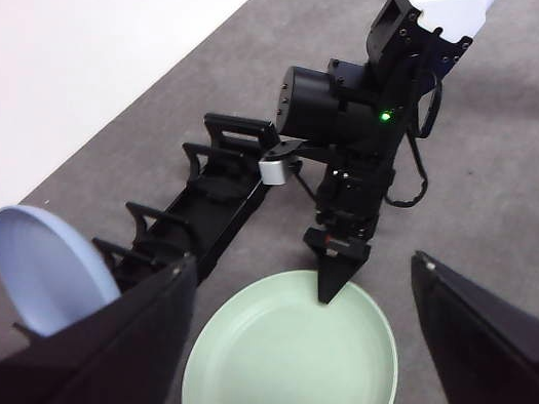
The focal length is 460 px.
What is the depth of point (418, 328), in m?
0.441
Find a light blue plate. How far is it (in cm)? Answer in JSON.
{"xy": [45, 272], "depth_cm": 49.7}
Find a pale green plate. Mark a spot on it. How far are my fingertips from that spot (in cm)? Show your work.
Where the fingertips would meet: pixel (304, 269), depth ~ 13.3 cm
Pale green plate: pixel (277, 360), depth ~ 45.1 cm
Ahead = object depth - fingertip depth = 45.1 - 13.3 = 31.8 cm
Right of the fingertips ~ -2.6 cm
Down from the fingertips ~ 15.2 cm
Straight-line distance = sqrt(ahead**2 + right**2 + down**2) = sqrt(31.8**2 + (-2.6)**2 + 15.2**2) = 35.3 cm
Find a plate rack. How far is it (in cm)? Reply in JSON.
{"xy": [220, 195], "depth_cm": 62.5}
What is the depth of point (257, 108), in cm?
78.1
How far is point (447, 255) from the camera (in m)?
0.487
